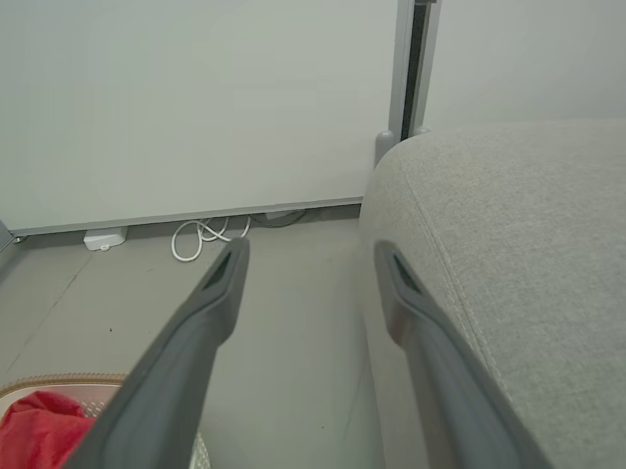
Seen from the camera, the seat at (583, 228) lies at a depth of 215 mm.
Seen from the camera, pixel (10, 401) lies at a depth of 368 mm.
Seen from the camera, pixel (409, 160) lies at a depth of 363 mm.
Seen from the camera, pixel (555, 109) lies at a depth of 654 mm.
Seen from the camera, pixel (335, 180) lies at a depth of 738 mm.
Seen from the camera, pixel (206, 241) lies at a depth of 802 mm.
